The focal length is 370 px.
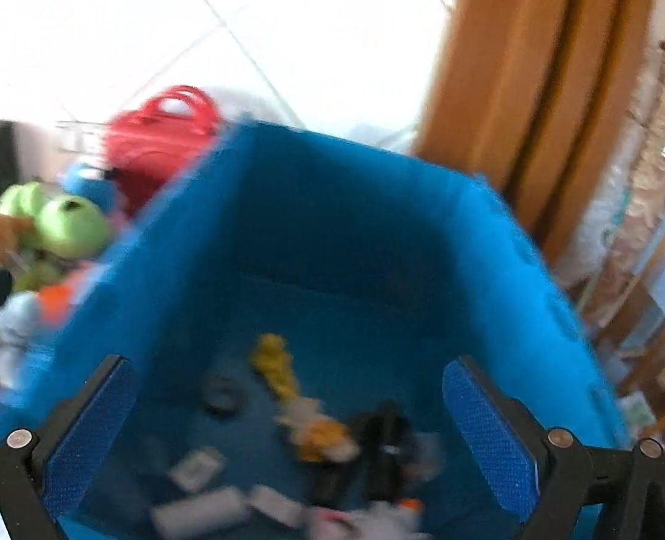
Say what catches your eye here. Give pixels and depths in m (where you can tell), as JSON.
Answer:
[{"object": "small white plush toy", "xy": [377, 532], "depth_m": 0.306}, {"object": "yellow toy", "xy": [277, 362], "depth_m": 0.523}, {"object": "white roll", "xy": [201, 508], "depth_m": 0.323}, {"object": "black tape ring", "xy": [223, 396]}, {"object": "blue crate", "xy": [358, 223], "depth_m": 0.629}, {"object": "orange-and-white plush", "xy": [319, 432], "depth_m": 0.430}]

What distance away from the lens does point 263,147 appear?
0.560 m

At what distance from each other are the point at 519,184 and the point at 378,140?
339mm

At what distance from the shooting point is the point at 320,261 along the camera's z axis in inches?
26.38

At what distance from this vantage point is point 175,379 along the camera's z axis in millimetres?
364

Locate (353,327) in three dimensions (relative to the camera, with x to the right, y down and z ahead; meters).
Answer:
(0.038, 0.101, 0.659)

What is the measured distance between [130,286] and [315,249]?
1.437 ft

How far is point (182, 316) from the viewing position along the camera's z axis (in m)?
0.366

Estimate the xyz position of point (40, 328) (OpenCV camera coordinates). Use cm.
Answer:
(-35.7, 8.0, 35.6)

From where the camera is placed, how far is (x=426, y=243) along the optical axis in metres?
0.646

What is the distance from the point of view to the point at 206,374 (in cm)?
49.2

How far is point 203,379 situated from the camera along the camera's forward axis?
481mm

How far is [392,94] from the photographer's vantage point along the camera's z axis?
740mm

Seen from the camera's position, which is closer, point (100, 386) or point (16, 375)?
point (100, 386)

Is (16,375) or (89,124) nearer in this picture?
(16,375)

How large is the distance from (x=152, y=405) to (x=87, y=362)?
0.147 metres

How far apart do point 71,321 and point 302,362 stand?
0.430 m
